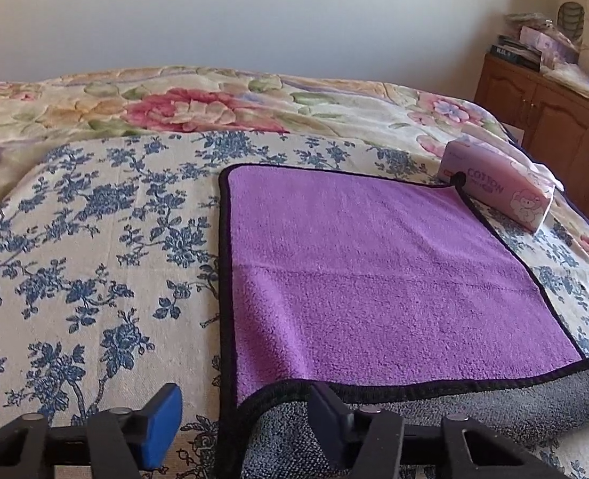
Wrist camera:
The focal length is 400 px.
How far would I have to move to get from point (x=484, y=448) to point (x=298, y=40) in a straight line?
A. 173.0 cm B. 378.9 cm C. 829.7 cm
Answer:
A. 173.0 cm
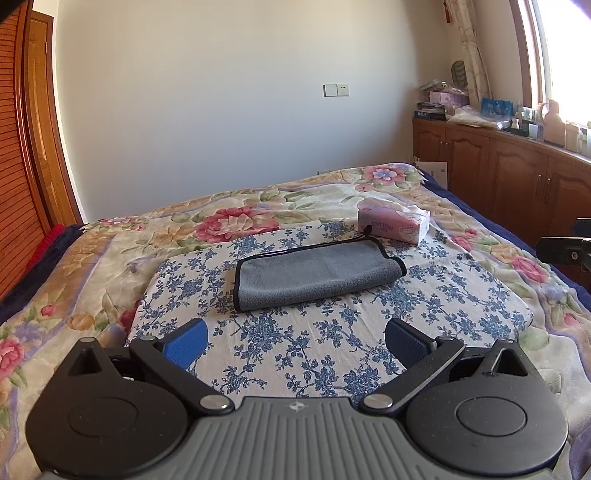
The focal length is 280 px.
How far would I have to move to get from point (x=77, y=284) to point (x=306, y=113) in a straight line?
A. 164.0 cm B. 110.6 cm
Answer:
A. 164.0 cm
